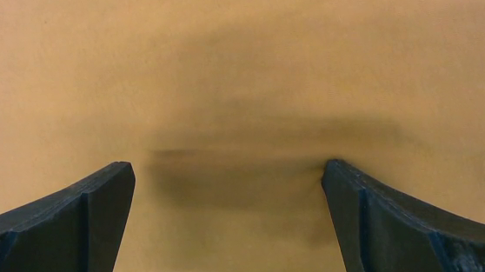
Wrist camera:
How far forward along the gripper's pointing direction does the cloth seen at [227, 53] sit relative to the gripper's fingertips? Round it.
approx. 0.04 m
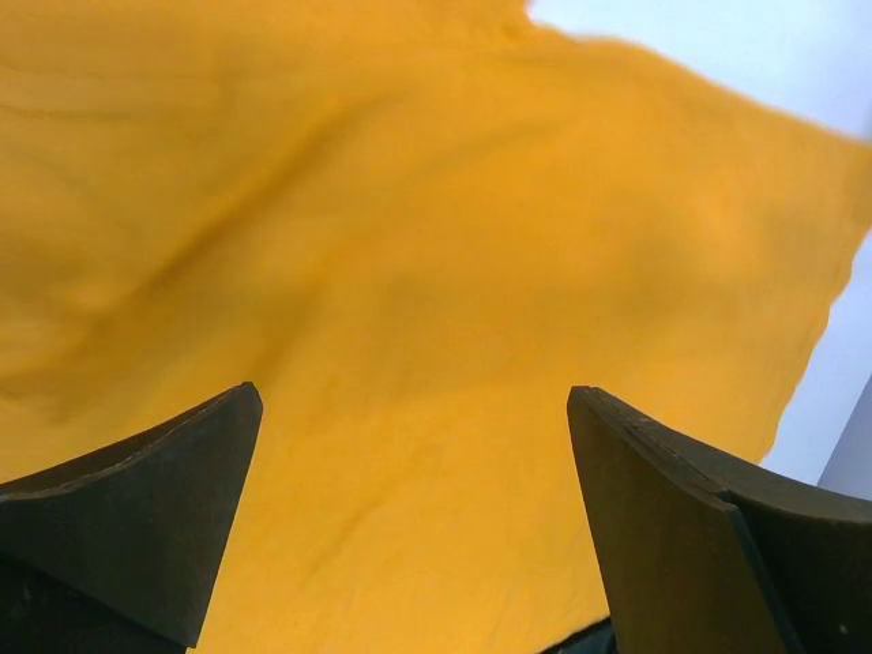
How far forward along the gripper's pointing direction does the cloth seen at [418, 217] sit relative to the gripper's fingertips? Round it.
approx. 0.10 m
